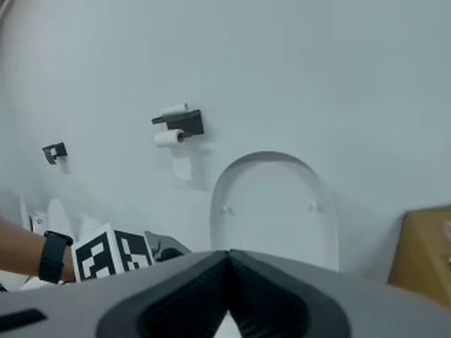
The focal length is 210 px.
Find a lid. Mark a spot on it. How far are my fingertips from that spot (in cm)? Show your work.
Where the fingertips would meet: pixel (215, 244), depth ≈ 10.7 cm
Lid: pixel (270, 205), depth ≈ 56.7 cm
Forward = object depth - fingertip depth = 56.7 - 10.7 = 46.0 cm
Right of the fingertips ≈ 12.5 cm
Down from the fingertips ≈ 11.2 cm
Total distance = √(forward² + right² + down²) = √(46.0² + 12.5² + 11.2²) = 49.0 cm
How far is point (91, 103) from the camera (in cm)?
99.5
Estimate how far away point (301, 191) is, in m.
0.536
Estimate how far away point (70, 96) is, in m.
1.055
